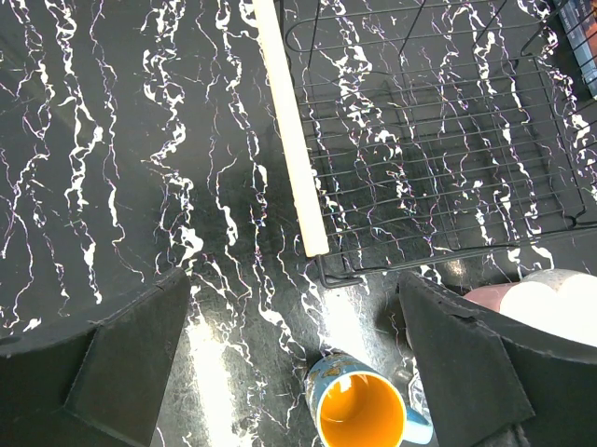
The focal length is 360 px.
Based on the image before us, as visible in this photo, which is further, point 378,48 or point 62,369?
point 378,48

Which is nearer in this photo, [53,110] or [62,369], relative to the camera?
[62,369]

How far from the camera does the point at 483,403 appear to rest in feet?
0.270

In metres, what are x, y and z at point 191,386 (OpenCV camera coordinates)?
(-0.130, 0.193, 0.435)

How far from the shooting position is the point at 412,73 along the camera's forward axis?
0.548m

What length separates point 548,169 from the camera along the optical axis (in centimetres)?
53.9

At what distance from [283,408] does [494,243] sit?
36.2cm

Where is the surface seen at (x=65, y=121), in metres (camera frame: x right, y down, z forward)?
(-0.314, -0.142, 0.483)

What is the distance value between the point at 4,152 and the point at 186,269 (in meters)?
0.284

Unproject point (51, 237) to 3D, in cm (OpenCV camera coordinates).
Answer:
(-31.2, 1.4, 45.3)

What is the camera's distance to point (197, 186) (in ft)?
1.586

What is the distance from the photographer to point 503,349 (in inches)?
2.85

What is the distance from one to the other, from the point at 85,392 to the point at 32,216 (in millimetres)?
482

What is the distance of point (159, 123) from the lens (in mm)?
495

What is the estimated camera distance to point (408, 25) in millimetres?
564

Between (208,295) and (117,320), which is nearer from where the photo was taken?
(117,320)

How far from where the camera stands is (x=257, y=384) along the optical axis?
44.3cm

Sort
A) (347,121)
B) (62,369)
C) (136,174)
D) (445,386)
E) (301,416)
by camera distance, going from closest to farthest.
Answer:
(62,369), (445,386), (301,416), (136,174), (347,121)

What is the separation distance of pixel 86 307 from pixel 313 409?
11.81 inches

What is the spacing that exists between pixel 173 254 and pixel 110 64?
286 mm

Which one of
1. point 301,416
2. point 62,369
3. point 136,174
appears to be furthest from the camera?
point 136,174

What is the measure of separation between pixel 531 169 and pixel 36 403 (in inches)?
24.57

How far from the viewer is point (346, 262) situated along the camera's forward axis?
483 mm
